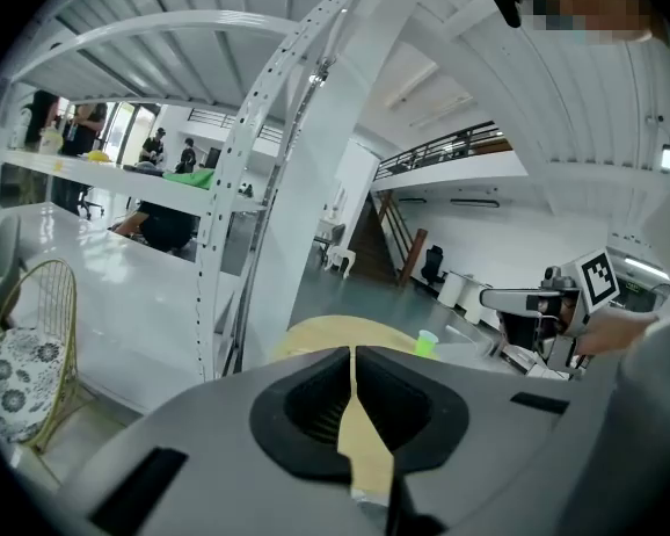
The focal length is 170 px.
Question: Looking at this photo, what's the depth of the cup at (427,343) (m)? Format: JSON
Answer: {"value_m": 0.558}

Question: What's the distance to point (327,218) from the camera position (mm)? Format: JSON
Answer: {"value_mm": 3725}

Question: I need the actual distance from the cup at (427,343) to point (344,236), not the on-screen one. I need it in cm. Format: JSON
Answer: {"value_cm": 270.0}

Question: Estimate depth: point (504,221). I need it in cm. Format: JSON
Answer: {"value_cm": 265.8}

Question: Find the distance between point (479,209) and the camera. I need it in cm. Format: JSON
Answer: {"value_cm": 323.7}

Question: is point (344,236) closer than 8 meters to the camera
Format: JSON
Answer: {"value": true}

